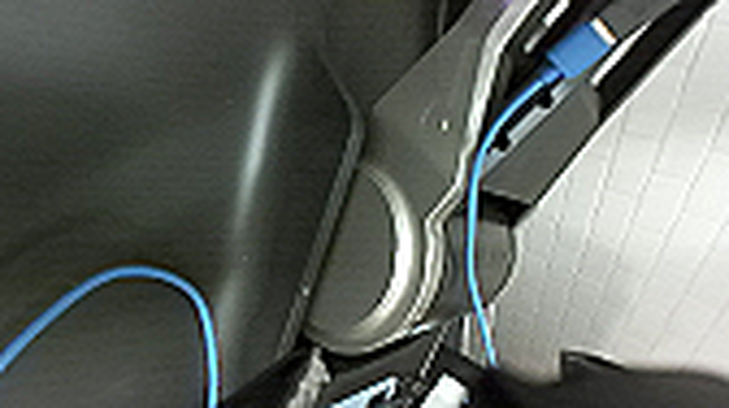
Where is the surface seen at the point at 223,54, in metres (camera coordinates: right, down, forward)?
(-0.068, -0.080, 0.194)

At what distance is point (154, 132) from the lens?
17.7 cm

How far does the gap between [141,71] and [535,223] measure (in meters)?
1.133

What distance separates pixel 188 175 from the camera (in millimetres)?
194

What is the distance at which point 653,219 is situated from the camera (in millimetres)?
902

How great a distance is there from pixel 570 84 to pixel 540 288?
1204 millimetres

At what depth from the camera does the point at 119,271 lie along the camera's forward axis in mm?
166

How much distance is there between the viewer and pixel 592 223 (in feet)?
3.311

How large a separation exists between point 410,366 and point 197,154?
353 mm

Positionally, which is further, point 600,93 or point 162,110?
point 600,93

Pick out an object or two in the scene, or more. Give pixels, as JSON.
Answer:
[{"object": "blue cable", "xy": [475, 219]}]

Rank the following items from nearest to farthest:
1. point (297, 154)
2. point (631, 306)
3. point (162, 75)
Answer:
point (162, 75) < point (297, 154) < point (631, 306)

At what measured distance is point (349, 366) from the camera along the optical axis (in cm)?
29.2

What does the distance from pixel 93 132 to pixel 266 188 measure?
8.8 centimetres

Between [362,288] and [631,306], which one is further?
[631,306]

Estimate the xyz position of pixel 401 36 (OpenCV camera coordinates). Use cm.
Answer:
(3.6, -15.4, 33.6)

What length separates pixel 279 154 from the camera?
223mm

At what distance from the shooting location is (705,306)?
36.60 inches
